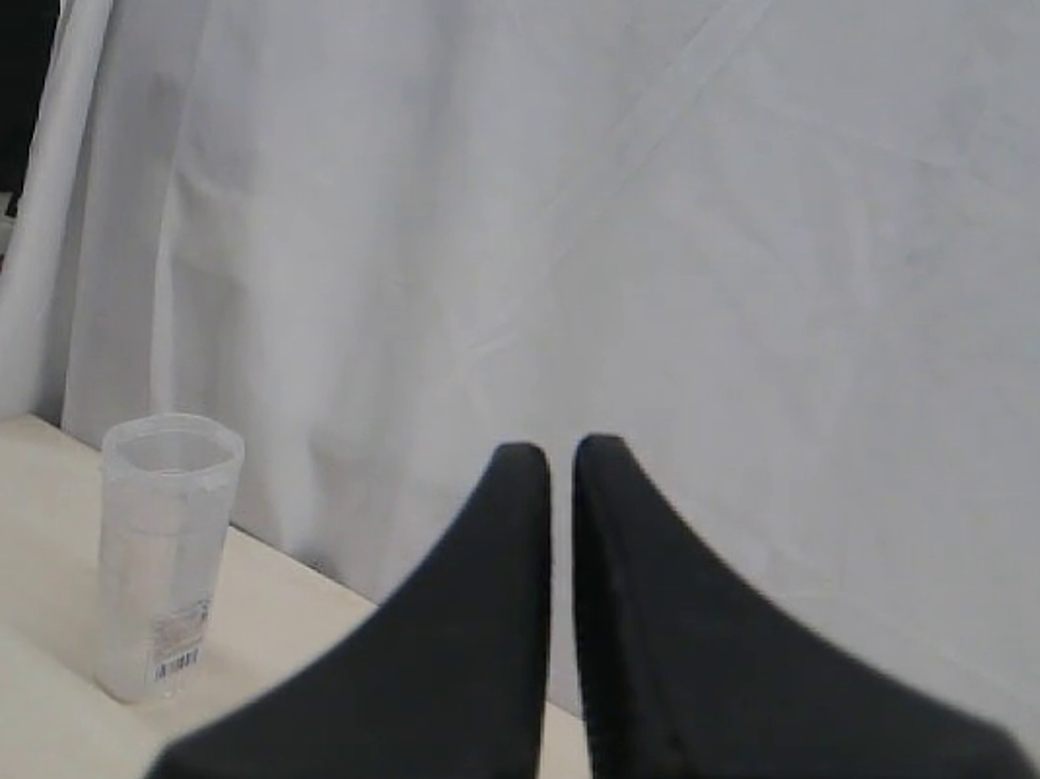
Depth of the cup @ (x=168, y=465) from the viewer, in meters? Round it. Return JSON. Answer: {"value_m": 0.64}
